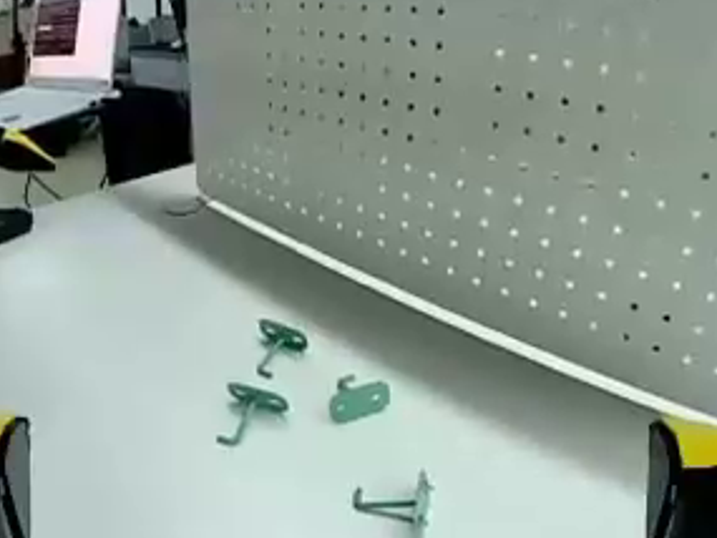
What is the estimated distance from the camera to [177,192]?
0.720 m

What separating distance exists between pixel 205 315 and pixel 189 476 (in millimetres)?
183

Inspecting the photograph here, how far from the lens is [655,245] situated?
0.315 meters

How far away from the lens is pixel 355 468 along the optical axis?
12.57 inches

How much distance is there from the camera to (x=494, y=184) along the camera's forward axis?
1.263 ft

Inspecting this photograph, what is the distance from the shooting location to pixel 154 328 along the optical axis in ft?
1.439

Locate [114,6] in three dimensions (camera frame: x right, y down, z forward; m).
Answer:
(-0.411, -0.429, 0.743)

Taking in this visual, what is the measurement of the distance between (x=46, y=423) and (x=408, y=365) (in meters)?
0.275

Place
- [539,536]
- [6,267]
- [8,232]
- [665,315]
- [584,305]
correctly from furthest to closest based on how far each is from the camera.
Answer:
[8,232] → [6,267] → [584,305] → [665,315] → [539,536]

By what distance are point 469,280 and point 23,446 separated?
1.230 ft

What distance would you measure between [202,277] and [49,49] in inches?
28.22

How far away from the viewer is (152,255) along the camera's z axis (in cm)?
55.5

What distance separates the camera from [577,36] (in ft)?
0.974

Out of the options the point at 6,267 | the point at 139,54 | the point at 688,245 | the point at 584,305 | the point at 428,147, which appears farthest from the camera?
the point at 139,54

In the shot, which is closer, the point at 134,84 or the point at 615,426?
the point at 615,426

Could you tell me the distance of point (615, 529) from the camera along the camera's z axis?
264mm

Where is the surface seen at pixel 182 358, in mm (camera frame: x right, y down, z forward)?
(-138, 74, 405)

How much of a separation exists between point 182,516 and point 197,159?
0.494 m

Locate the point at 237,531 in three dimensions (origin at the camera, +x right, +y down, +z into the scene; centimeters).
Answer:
(-6.5, 15.1, 27.0)

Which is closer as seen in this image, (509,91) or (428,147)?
(509,91)

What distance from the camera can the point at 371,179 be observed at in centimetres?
46.6

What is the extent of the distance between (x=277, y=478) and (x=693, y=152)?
0.321 metres
